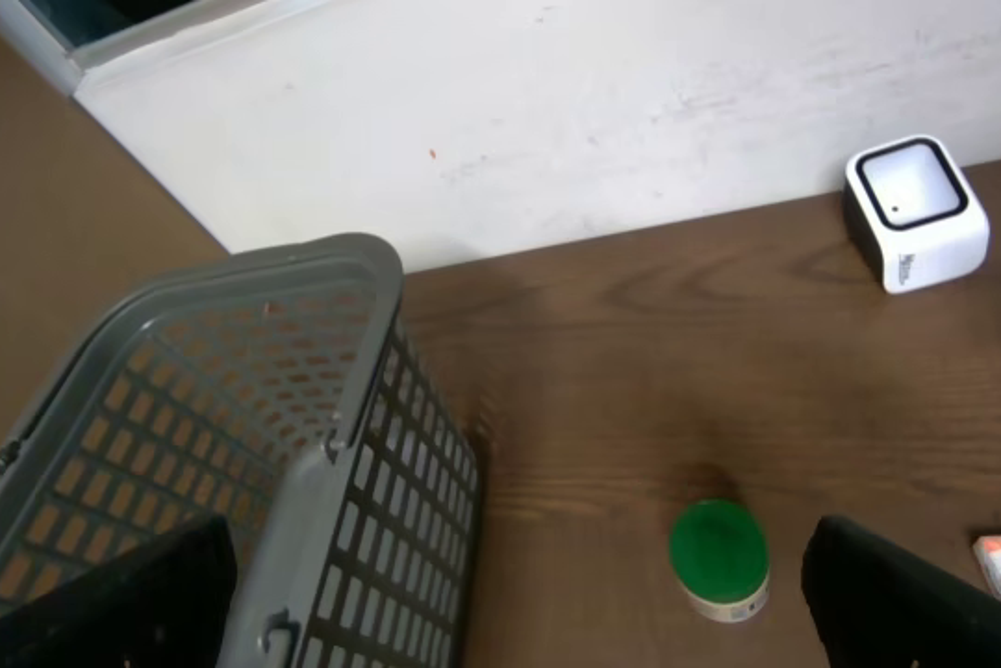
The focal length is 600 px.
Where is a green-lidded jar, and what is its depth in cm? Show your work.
Location: (718, 539)
Endpoints: (675, 570), (766, 552)
Size in the image = sqrt((766 - 675)^2 + (570 - 552)^2) = 93 px
Actual size ≈ 6.2 cm
Distance from the camera = focal length * actual size / size in the image = 600 * 6.2 / 93 = 40.0 cm
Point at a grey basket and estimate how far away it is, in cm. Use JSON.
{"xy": [240, 405], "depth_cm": 57.9}
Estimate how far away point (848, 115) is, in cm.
58.8
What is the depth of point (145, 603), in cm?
7.6
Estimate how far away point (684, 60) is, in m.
0.561
